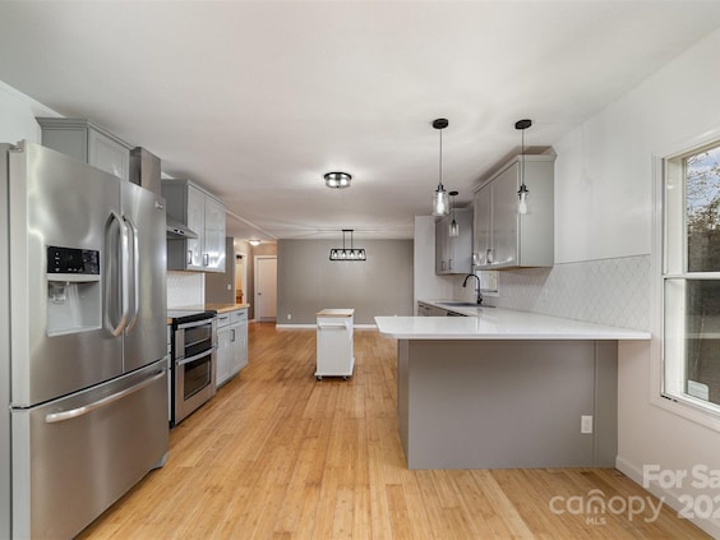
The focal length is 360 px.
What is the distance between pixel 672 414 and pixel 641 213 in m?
1.12

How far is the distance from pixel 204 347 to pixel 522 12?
3467 millimetres

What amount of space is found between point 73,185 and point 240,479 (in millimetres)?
1839

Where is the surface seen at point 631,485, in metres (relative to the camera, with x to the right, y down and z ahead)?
(1.58, 1.26, 2.07)

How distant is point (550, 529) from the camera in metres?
1.74

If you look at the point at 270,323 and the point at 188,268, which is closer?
the point at 188,268

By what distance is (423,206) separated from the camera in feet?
17.8

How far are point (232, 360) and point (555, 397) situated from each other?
3.43 m

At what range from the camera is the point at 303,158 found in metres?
3.38

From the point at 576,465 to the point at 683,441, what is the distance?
0.67 m

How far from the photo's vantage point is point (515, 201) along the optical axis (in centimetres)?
310

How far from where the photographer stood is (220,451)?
102 inches

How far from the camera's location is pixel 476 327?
7.20ft

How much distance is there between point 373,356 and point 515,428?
3.64 metres

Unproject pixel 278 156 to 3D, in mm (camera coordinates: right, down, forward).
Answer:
(-740, -1041, 3317)

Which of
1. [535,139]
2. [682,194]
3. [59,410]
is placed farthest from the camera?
[535,139]

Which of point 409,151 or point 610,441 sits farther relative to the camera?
point 409,151

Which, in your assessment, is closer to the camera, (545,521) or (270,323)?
(545,521)

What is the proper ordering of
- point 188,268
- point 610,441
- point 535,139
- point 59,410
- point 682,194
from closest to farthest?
point 59,410 < point 682,194 < point 610,441 < point 535,139 < point 188,268

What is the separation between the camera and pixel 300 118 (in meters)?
2.55

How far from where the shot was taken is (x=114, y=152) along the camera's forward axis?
267 centimetres

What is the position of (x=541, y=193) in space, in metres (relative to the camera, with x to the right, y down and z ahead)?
(1.55, -0.65, 3.05)

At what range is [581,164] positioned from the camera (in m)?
2.67
